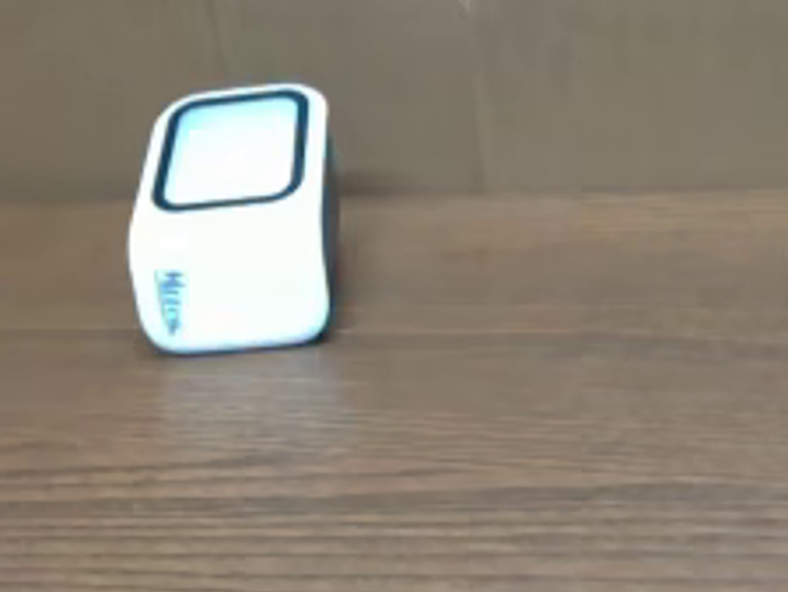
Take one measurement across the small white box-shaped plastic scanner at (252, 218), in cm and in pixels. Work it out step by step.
Real span ≈ 9.2 cm
Endpoints: (134, 218), (334, 218)
Span in the image = 334 - 134 = 200 px
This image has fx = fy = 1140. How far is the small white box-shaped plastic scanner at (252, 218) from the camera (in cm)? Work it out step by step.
Depth = focal length * real span / span in the image = 1140 * 9.2 / 200 = 52.4 cm
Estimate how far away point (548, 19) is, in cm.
60.1
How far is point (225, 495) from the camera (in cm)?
42.8
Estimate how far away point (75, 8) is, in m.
0.689
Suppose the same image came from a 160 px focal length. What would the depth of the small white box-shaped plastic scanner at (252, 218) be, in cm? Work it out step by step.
Depth = focal length * real span / span in the image = 160 * 9.2 / 200 = 7.4 cm
